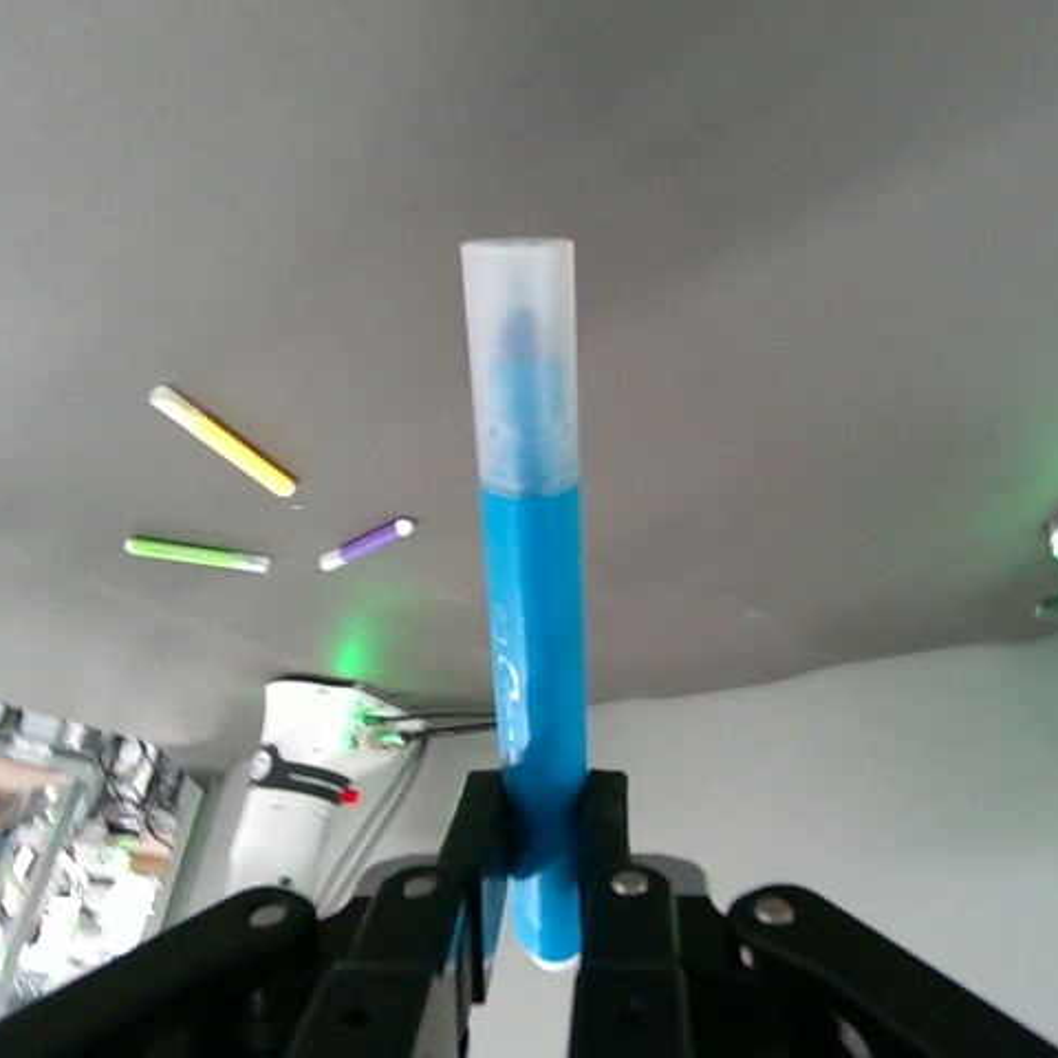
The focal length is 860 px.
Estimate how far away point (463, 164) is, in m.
0.400
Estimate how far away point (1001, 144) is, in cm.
36.2
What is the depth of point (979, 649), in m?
0.835
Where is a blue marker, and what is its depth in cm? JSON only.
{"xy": [521, 298], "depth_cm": 11.5}
